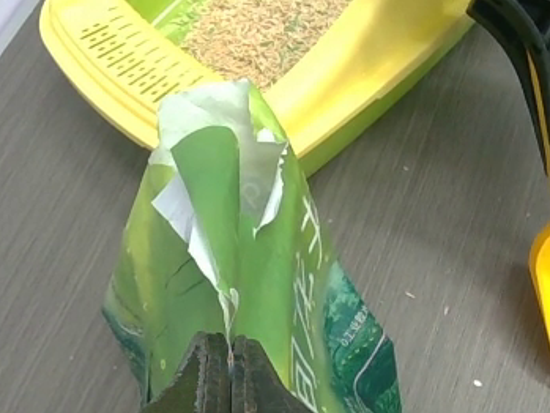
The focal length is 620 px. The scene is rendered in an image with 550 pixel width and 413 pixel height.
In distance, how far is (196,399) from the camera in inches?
3.84

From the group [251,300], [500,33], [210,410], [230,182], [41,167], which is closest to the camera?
[210,410]

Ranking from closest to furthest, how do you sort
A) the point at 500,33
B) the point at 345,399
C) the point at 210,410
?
1. the point at 210,410
2. the point at 345,399
3. the point at 500,33

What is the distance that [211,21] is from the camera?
0.585 m

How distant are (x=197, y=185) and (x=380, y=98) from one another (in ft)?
1.024

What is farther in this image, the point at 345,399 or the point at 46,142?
the point at 46,142

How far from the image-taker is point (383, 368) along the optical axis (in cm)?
32.6

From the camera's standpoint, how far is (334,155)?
0.493 m

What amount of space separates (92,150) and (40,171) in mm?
50

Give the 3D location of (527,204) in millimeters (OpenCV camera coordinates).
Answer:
(185, -1, 466)

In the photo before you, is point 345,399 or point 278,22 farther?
point 278,22

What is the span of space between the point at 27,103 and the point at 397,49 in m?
0.348

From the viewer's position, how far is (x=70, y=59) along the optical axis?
1.553 ft

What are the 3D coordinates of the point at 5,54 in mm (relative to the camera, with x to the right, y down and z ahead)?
(-267, -150, 616)

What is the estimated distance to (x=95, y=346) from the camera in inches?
17.83

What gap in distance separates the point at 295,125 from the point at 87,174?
0.213 m

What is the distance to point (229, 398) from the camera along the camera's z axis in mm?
100

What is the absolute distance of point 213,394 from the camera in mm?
101

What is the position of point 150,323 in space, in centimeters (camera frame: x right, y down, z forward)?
(-4.1, 3.9, 20.0)

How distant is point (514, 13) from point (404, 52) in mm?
106

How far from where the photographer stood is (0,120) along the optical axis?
57.5cm

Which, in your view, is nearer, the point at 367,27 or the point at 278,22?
the point at 367,27

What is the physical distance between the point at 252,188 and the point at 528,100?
21.7cm
